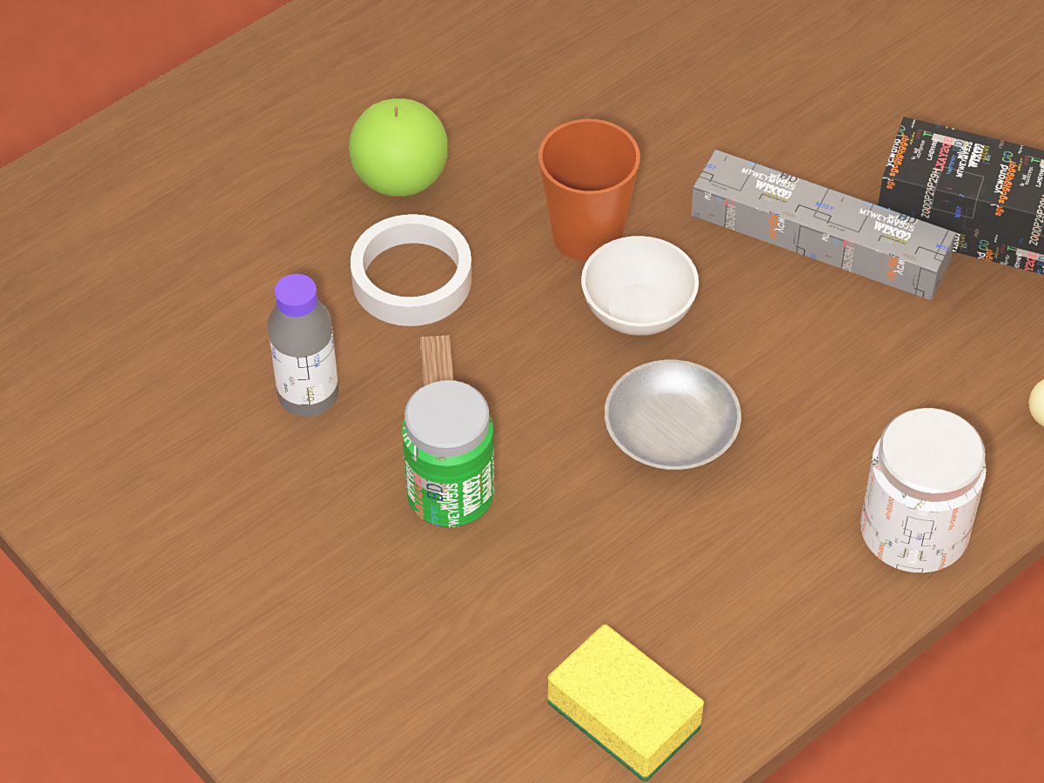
What is the true 3D distance from the sponge at 625,702 to the bowl at 639,284 (m)? Answer: 0.40
Give me the range from the camera to the sponge at 625,702. Report lengths in m. Answer: 1.67
Report the depth value at the bowl at 639,284. Report lengths in m. Answer: 1.93
Depth to the surface at 417,167, please. Report lengths in m. Answer: 1.95
Could you work out the distance between the surface at 692,407 and the jar at 923,490 (m)? Answer: 0.23
